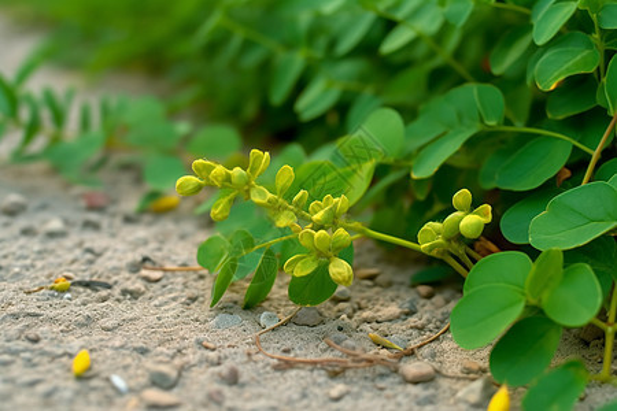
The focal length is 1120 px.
Query: Which lies at a shorter distance from the camera: the green leaf at (486, 314) or the plant stem at (542, 133)?
Result: the green leaf
Query: Which lies at a shorter distance from the camera: the round leaf at (524, 351) or pixel (443, 132)?
Result: the round leaf at (524, 351)
Query: How far does the camera sit from the small pebble at (417, 371)? Round it.
Result: ~11in
Query: What is the distance between the camera and the small rock at (476, 393)? Round it.
Result: ~11in
Query: camera to pixel (601, 204) distance pls
Round it.
Result: ~11in
Query: Can you tell how far pixel (137, 334) is from the camera? Round it.
Result: ~12in
Query: Looking at this photo, what's the depth of pixel (141, 350)? Round it.
Result: ~12in
